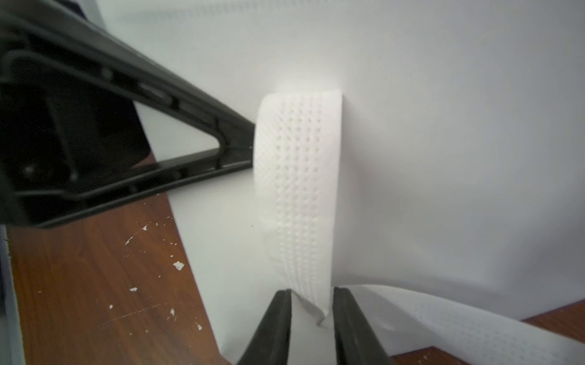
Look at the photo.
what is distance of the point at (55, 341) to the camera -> The point at (55, 341) sits about 235 mm away.
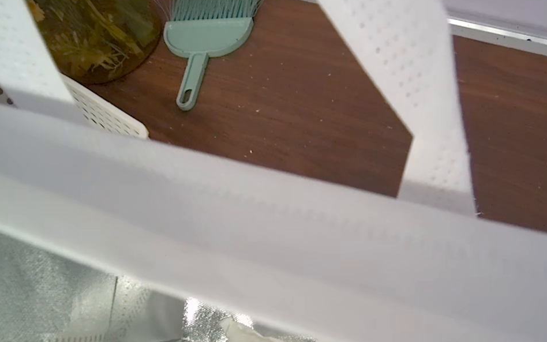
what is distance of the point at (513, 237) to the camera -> The point at (513, 237) sits about 75 mm away.
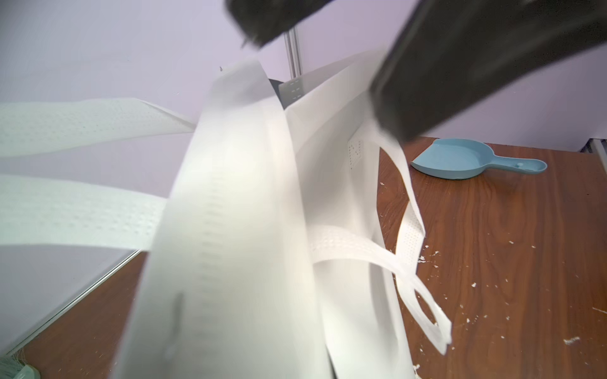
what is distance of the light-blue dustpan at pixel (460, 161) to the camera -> The light-blue dustpan at pixel (460, 161) sits about 459 mm away.
